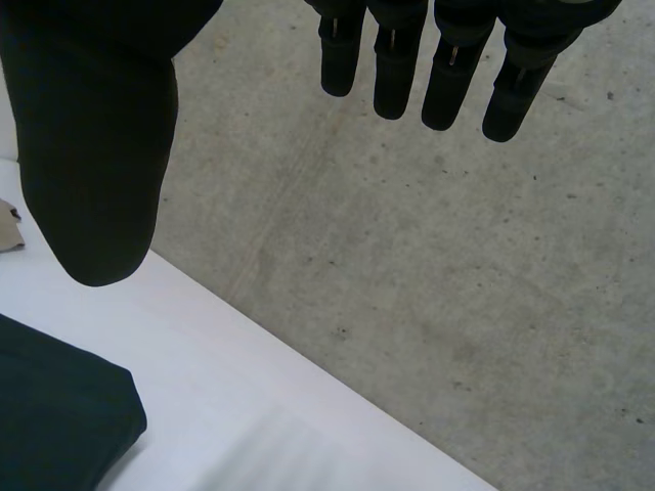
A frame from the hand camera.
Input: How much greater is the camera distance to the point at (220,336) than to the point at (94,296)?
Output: Approx. 8.3 cm.
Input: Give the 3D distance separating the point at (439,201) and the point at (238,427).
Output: Approx. 43.8 cm.
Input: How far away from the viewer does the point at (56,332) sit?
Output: Approx. 43.1 cm.
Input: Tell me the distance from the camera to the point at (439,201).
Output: Approx. 64.6 cm.
